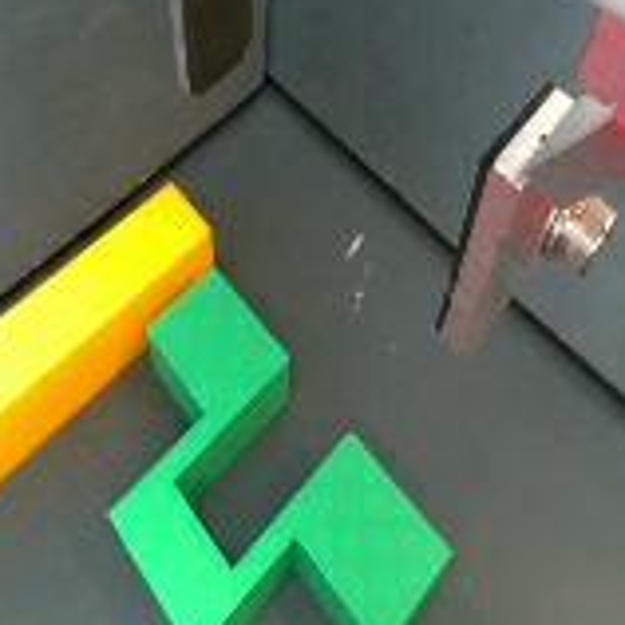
The camera's distance to the point at (417,346) comes out to 34.8 cm.
The estimated depth of the point at (571,152) from the camera is 9.8 cm.
The distance separating the point at (425,346) and the point at (409,575) is roughly 11.4 cm.
